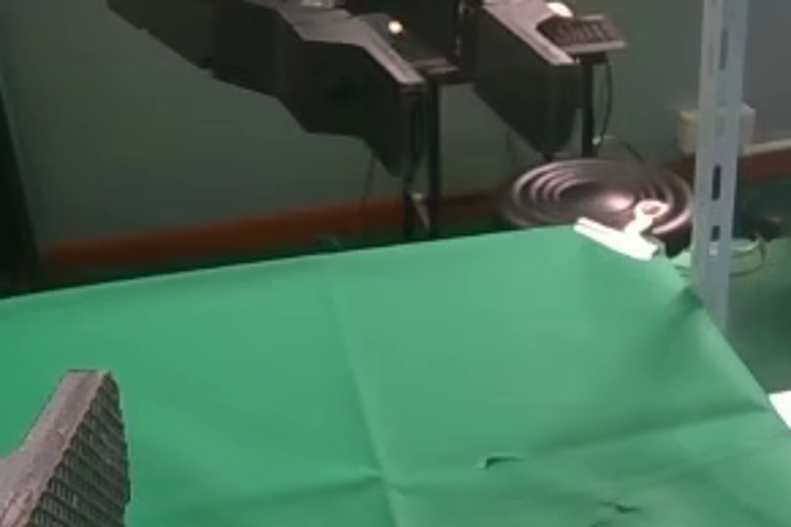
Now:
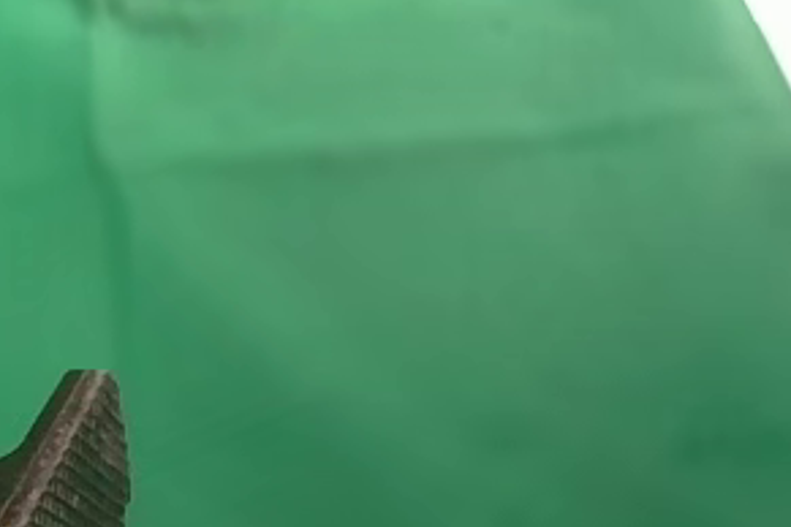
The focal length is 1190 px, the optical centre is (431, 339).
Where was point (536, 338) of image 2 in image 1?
out of view
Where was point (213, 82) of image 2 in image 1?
out of view
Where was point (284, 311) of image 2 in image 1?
out of view
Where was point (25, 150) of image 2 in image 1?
out of view
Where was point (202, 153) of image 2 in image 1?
out of view
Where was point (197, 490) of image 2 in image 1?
out of view
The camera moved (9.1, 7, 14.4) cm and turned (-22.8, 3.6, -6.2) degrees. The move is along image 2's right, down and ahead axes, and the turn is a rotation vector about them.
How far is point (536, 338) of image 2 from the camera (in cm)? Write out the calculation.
Same point in image 1: out of view, so can't triangulate
Depth by eye ≈ 37.0 cm
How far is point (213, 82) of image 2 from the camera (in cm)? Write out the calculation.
Same point in image 1: out of view, so can't triangulate
Depth by eye ≈ 42.2 cm
